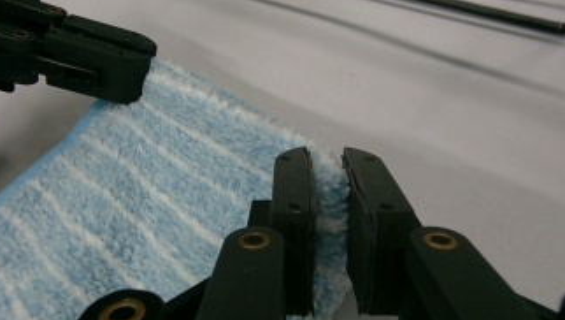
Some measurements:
Measured from the camera, the spot at pixel (418, 115) is 5.8 inches away.
The spot at pixel (262, 255) is at a depth of 2.6 inches.
Weighing the spot at pixel (20, 138) against the spot at pixel (223, 130) for camera distance, the nearer is the spot at pixel (223, 130).
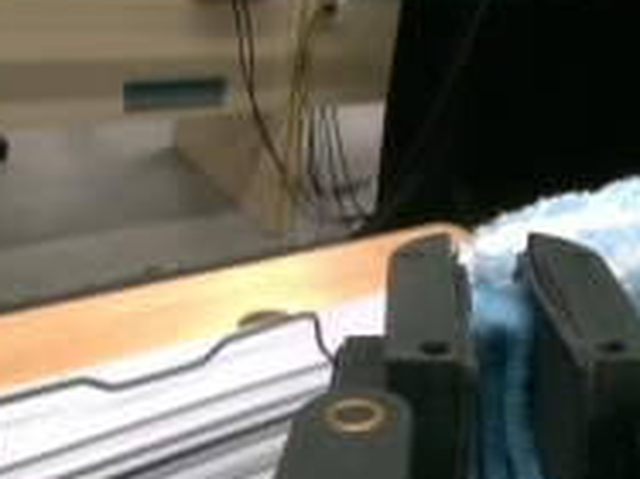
Measured from the camera, the spot at pixel (196, 415) is 16.8 inches away.
The spot at pixel (528, 272) is at a depth of 3.8 inches.
Weighing the spot at pixel (183, 39) against the spot at pixel (299, 326) for camera distance, the nearer is the spot at pixel (299, 326).
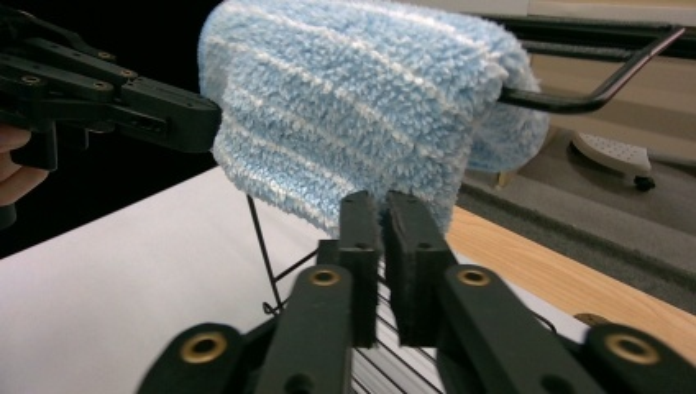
Measured from the camera, the spot at pixel (491, 215) is 55.3 inches away.
The spot at pixel (58, 38) is at a depth of 7.0 inches.
Weighing the spot at pixel (572, 227) against the spot at pixel (668, 100) for camera distance, the nearer is the spot at pixel (668, 100).
